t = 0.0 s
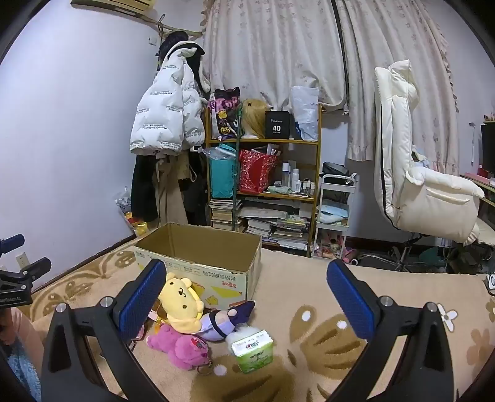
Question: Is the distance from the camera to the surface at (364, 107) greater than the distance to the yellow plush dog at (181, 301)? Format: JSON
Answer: {"estimate": true}

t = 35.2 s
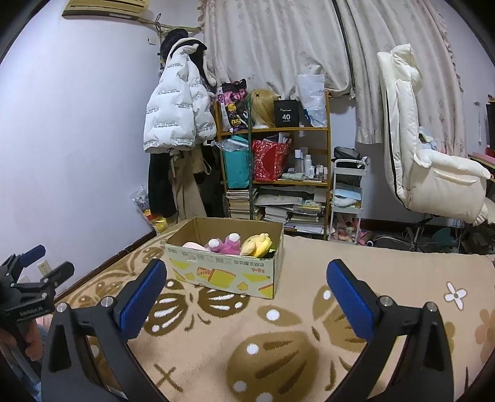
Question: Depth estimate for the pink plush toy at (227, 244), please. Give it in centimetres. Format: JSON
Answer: {"estimate_cm": 36.0}

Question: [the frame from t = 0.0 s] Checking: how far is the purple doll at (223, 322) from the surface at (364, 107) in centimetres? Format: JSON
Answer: {"estimate_cm": 125.2}

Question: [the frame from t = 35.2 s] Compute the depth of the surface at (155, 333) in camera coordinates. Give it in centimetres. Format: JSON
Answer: {"estimate_cm": 28.8}

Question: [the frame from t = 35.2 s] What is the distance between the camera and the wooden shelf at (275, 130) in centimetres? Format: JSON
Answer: {"estimate_cm": 104.3}

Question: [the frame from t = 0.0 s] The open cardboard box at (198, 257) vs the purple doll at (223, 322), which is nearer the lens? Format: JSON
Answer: {"estimate": "purple doll"}

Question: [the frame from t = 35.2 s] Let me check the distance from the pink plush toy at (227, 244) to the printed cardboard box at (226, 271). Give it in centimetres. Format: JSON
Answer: {"estimate_cm": 5.5}

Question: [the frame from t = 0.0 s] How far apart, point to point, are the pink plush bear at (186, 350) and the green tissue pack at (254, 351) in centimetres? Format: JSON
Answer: {"estimate_cm": 10.0}

